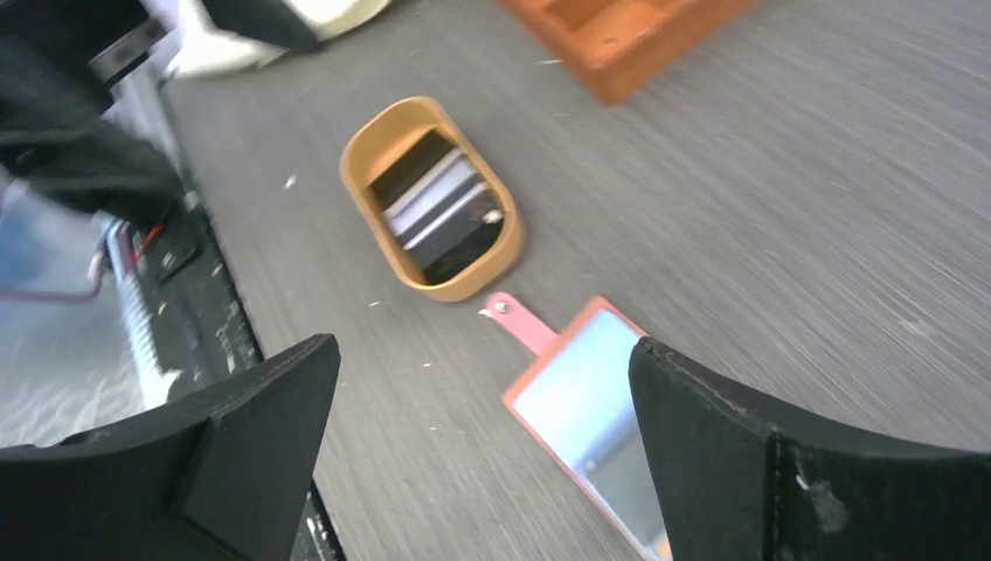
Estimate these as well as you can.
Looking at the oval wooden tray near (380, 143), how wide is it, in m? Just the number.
0.111
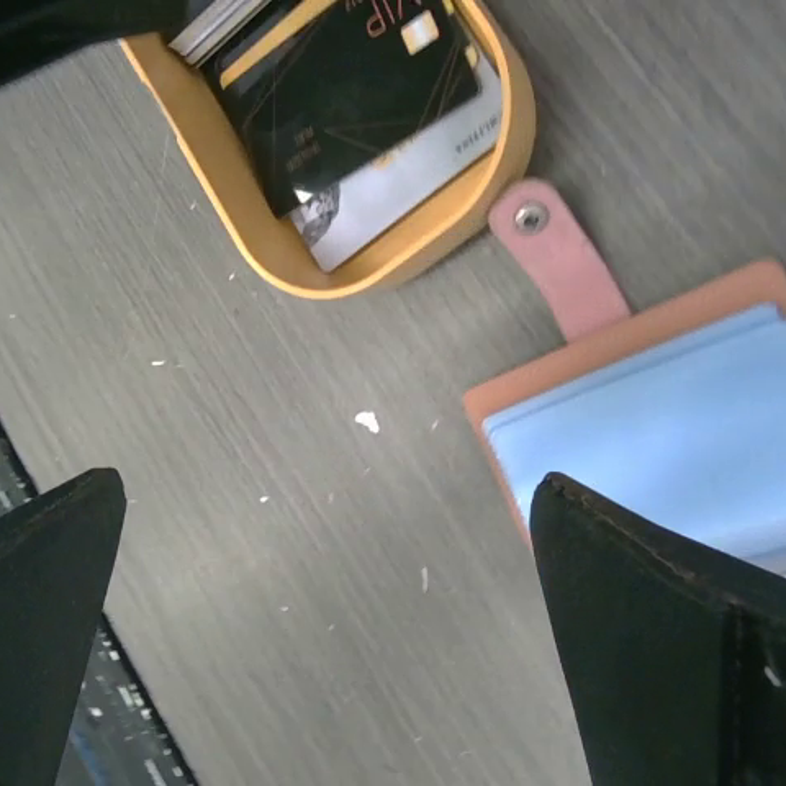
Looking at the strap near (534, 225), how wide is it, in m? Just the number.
0.020
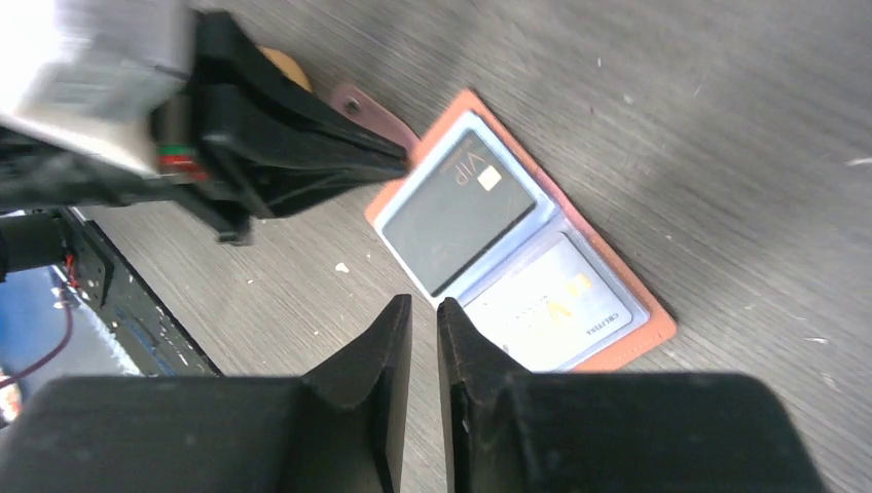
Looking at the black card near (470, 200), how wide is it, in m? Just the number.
0.053
